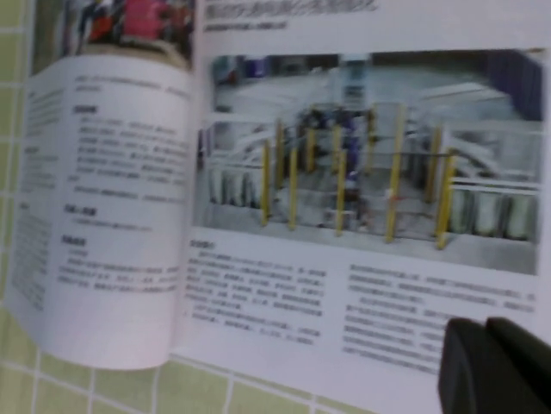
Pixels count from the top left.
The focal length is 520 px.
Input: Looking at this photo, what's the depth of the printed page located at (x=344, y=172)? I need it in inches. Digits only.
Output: 10.6
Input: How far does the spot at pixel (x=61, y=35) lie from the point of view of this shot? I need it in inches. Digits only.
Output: 11.9
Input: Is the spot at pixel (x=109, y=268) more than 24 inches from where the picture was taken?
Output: No.
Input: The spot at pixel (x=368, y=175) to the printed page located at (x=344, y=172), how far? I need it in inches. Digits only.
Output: 0.5
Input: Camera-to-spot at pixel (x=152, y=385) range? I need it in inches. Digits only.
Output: 12.3
